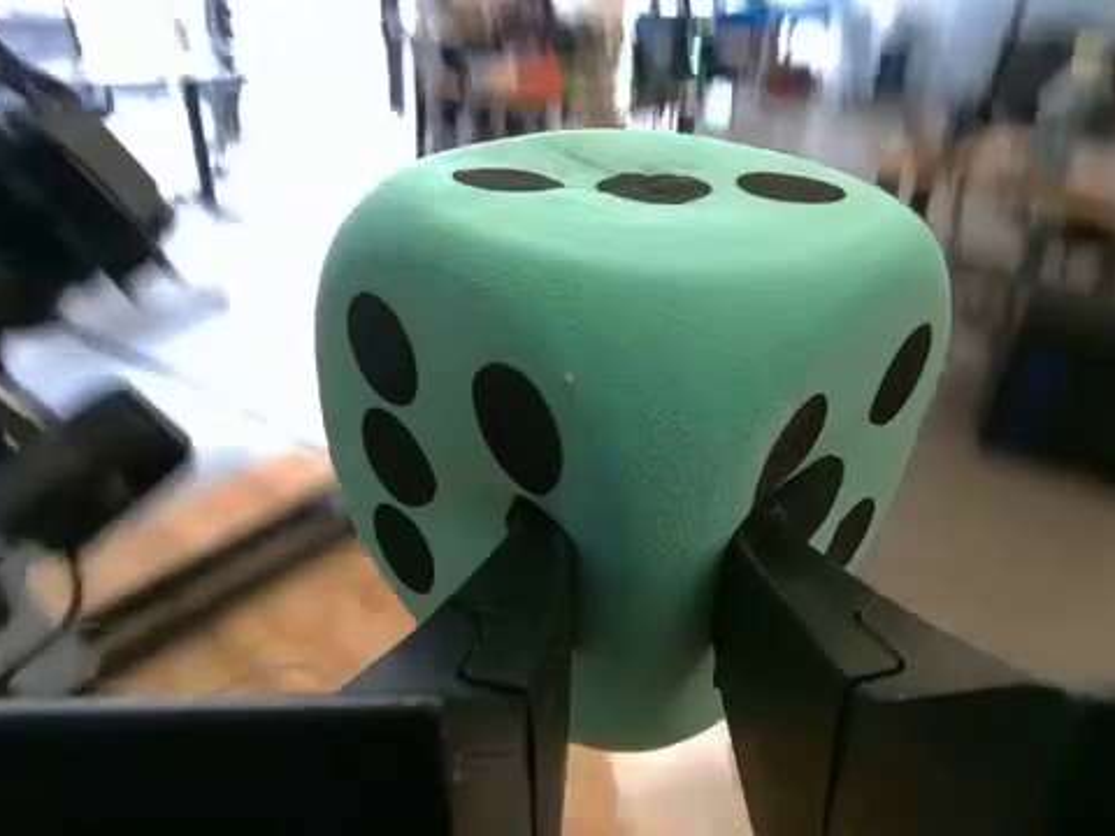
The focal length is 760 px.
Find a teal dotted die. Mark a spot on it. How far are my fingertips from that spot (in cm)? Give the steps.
Where the fingertips would meet: at (654, 545), depth ~ 10.9 cm
Teal dotted die: at (632, 316), depth ~ 8.5 cm
Ahead = object depth - fingertip depth = 8.5 - 10.9 = -2.4 cm
Right of the fingertips ~ -0.5 cm
Down from the fingertips ~ -2.9 cm
Straight-line distance = sqrt(ahead**2 + right**2 + down**2) = sqrt((-2.4)**2 + (-0.5)**2 + (-2.9)**2) = 3.8 cm
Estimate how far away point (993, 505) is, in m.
2.333
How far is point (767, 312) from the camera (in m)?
0.088
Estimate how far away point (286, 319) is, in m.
3.113
